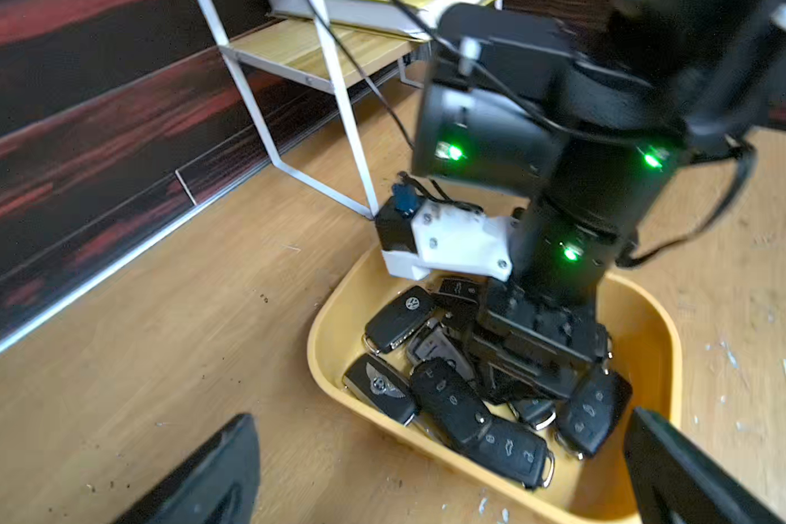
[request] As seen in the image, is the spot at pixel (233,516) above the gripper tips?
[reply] No.
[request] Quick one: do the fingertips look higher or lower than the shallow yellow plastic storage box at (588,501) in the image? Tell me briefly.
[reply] In the image, the fingertips appear higher than the shallow yellow plastic storage box at (588,501).
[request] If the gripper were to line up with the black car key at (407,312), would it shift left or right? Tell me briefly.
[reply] Confirmed: left.
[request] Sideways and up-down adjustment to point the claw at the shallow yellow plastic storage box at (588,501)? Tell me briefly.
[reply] Move 98 millimetres right and 181 millimetres down.
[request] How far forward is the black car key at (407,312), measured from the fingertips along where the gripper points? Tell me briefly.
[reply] Around 205 millimetres forward.
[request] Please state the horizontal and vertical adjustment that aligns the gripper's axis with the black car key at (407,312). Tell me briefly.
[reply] Shift 27 millimetres left and 140 millimetres down.
